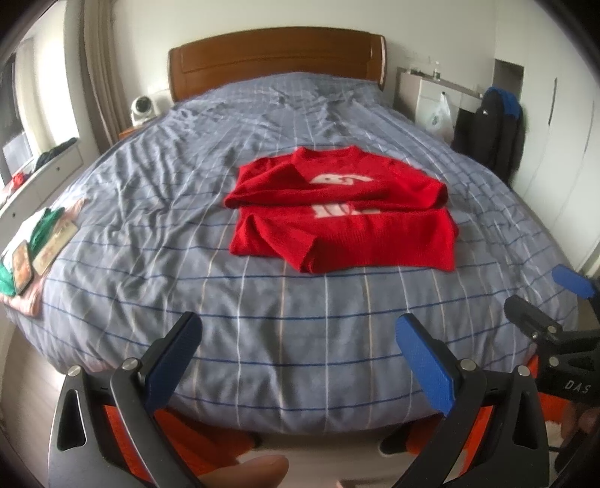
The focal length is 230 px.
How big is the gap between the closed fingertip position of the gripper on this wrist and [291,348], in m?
0.110

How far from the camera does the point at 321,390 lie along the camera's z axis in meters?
0.194

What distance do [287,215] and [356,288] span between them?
5.81 inches

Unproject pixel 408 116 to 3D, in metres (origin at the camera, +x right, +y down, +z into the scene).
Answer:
(0.855, -1.018, 1.434)

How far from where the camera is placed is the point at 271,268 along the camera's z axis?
0.275m

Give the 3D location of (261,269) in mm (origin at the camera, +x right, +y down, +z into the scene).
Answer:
(-44, 25, 273)

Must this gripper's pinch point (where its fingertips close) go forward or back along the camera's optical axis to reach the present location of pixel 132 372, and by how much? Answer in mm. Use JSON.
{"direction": "back", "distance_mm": 72}

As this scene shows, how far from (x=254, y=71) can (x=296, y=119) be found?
1009 millimetres

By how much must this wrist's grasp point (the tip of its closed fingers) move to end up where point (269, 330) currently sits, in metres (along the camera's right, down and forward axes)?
(-0.029, 0.050, 0.096)

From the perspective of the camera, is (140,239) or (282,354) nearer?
(282,354)

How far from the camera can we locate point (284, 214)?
0.337 m

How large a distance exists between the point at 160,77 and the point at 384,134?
6.456 feet

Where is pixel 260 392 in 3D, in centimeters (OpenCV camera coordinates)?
(-3.6, 14.1, 19.2)

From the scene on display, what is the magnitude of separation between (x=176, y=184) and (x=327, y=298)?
39.1cm

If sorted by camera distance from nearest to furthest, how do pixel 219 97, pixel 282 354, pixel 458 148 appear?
pixel 282 354 → pixel 219 97 → pixel 458 148

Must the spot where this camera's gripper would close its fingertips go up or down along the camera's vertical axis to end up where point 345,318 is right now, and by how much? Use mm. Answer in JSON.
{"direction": "down", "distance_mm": 40}

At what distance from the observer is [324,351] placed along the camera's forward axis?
0.216 meters

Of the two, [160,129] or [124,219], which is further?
[160,129]

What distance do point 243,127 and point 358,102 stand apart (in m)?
0.771

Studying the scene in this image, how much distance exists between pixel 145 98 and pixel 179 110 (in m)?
0.831

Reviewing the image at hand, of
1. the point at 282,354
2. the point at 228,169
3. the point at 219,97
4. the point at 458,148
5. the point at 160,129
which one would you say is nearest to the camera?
the point at 282,354

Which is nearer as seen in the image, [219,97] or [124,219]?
[124,219]

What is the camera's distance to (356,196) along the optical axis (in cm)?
35.7

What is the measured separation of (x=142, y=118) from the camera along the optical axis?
1.441 meters

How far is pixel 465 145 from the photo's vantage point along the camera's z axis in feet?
4.577

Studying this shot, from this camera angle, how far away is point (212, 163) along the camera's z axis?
1.575 ft

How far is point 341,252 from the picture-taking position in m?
0.282
